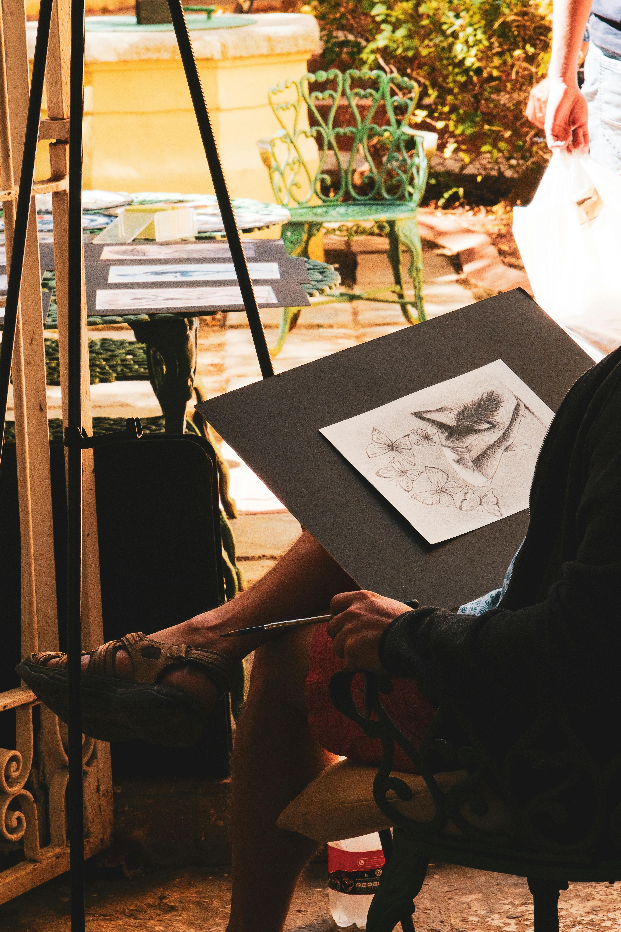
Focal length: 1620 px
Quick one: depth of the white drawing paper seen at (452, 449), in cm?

Its depth is about 219.0 cm.

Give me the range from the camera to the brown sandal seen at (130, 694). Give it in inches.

It's about 82.9 in away.

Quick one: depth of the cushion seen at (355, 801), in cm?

Roughly 192.1 cm.

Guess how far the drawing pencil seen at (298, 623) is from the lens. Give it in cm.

198.3 cm or so.

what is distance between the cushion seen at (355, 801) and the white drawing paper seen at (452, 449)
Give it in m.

About 0.519 m, straight-line.

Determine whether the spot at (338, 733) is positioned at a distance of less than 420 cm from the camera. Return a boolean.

True

